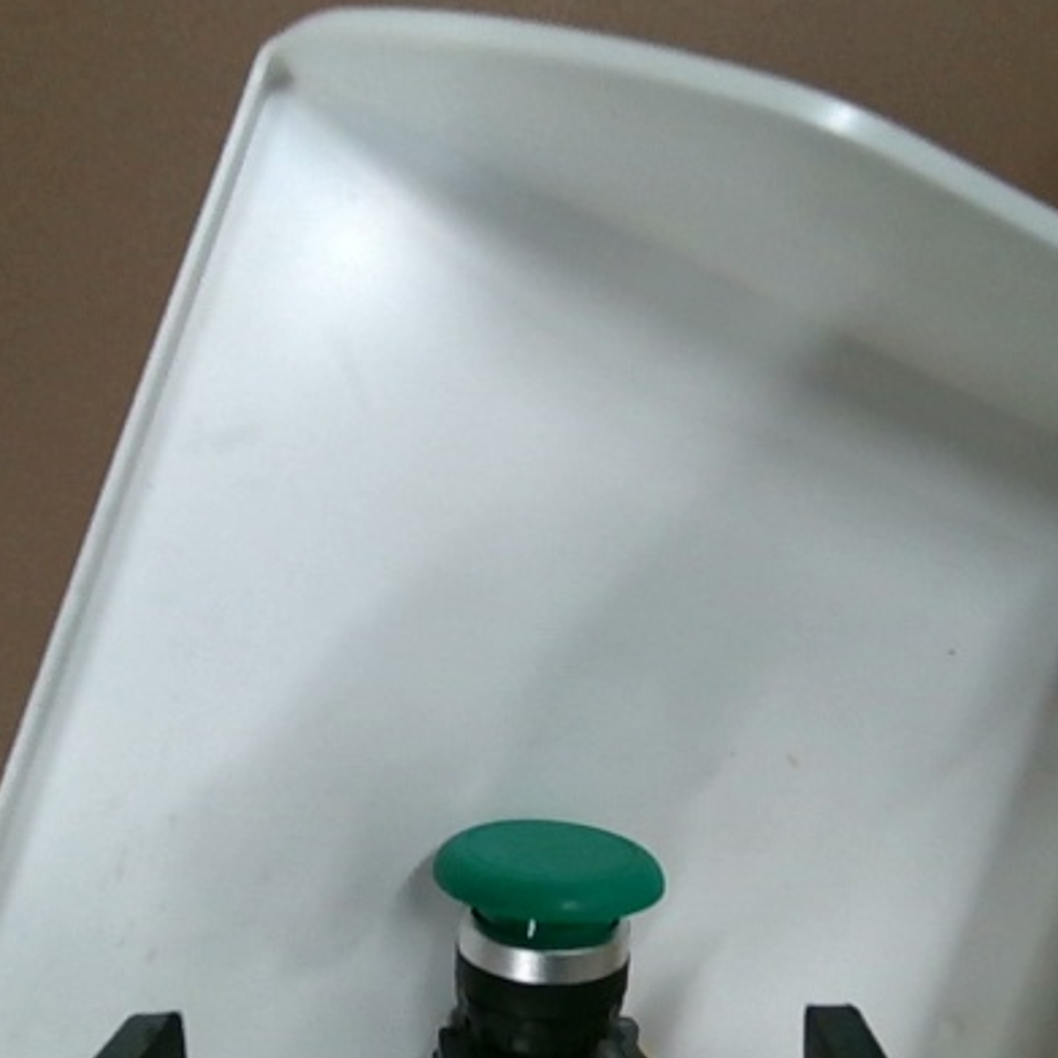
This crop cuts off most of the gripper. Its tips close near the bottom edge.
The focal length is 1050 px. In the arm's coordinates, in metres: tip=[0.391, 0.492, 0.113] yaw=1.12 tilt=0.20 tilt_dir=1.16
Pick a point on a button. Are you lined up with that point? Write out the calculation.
Button: pixel (539, 1035)
Spot straight below the gripper: (490, 1012)
Gap right in the picture ≈ 0.007 m
Gap up in the picture ≈ -0.003 m
Picture right, in the arm's axes = (cos(yaw), sin(yaw)) = (cos(1.12), sin(1.12)) = (0.436, 0.900)
Picture up, in the arm's axes = (-sin(yaw), cos(yaw)) = (-0.900, 0.436)
Move = gap right * picture right + gap up * picture up = 0.007 * (0.436, 0.900) + (-0.003) * (-0.900, 0.436) = (0.006, 0.005) m
New position = tip + move = (0.391, 0.492) + (0.006, 0.005) = (0.397, 0.497) m
Distance to move = sqrt(0.006^2 + 0.005^2) = 0.008 m
Lined up (within 0.02 m)? 0.008 < 0.02, so yes
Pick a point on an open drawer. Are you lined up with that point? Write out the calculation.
Open drawer: pixel (369, 531)
Spot straight below the gripper: (490, 1012)
Gap right in the picture ≈ -0.016 m
Gap up in the picture ≈ 0.078 m
Picture right, in the arm's axes = (cos(yaw), sin(yaw)) = (cos(1.12), sin(1.12)) = (0.436, 0.900)
Picture up, in the arm's axes = (-sin(yaw), cos(yaw)) = (-0.900, 0.436)
Move = gap right * picture right + gap up * picture up = -0.016 * (0.436, 0.900) + 0.078 * (-0.900, 0.436) = (-0.077, 0.020) m
New position = tip + move = (0.391, 0.492) + (-0.077, 0.020) = (0.314, 0.512) m
Distance to move = sqrt((-0.077)^2 + 0.020^2) = 0.080 m
Lined up (within 0.02 m)? 0.080 >= 0.02, so no
